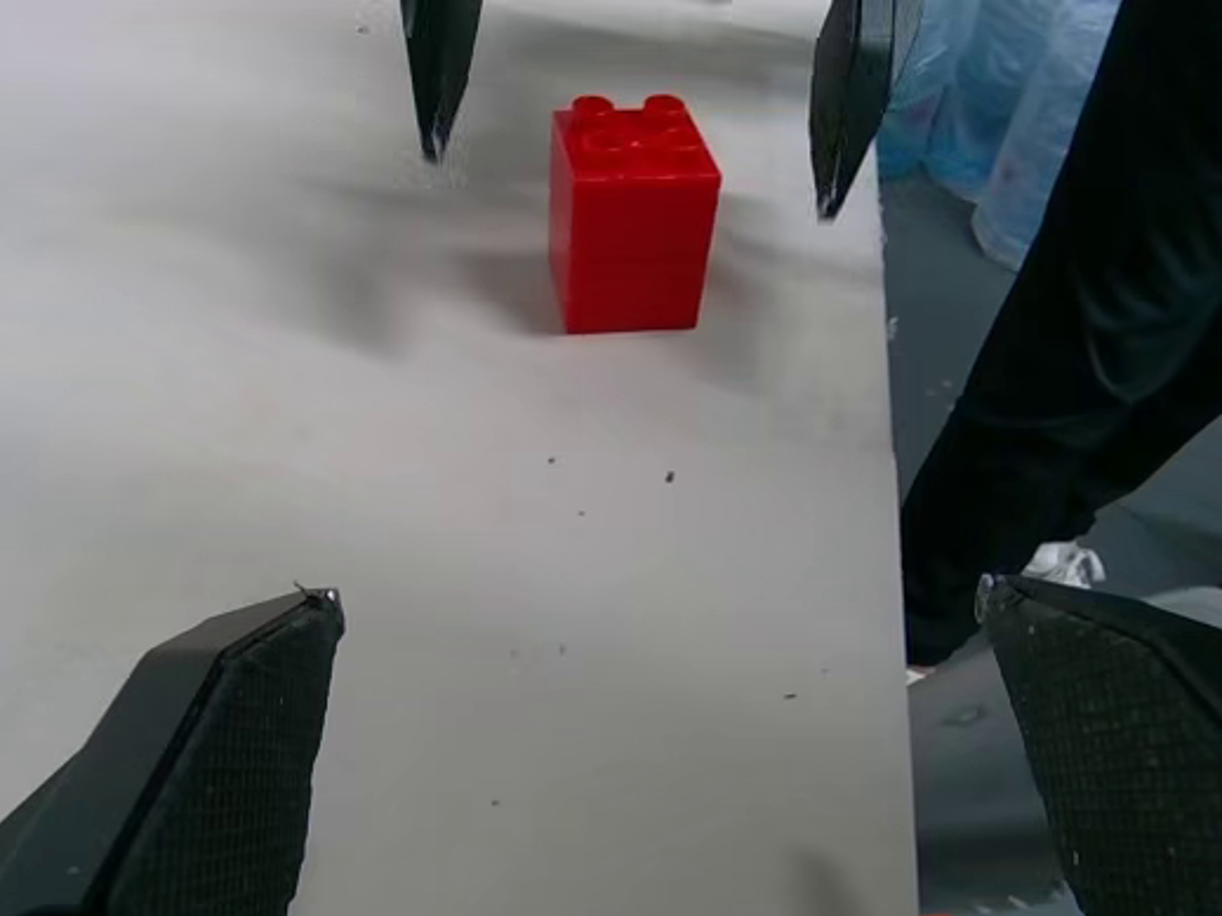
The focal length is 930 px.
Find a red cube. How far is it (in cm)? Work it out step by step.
Pixel: (636, 177)
Edge pixels: (635, 111), (635, 328)
Size in pixels = 328 − 111 = 217 px
Actual size ≈ 4.6 cm
Depth = focal length × actual size ÷ size in pixels = 930 × 4.6 ÷ 217 = 19.7 cm
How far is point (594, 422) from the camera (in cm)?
20.6
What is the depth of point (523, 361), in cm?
21.6
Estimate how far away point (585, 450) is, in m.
0.201
